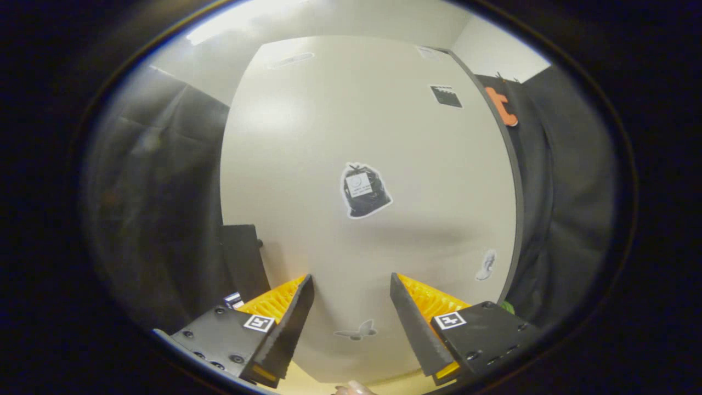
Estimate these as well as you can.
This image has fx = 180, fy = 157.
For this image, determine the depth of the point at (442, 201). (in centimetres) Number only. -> 15.8
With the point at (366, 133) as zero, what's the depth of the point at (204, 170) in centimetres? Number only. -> 39.5
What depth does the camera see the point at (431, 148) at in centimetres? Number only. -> 16.1
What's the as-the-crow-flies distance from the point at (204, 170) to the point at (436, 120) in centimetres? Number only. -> 84.2
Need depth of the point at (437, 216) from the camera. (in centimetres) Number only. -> 15.7
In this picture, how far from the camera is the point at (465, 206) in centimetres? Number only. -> 15.8
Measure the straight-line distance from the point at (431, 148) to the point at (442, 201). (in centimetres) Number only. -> 6.2
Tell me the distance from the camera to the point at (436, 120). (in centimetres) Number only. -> 16.3
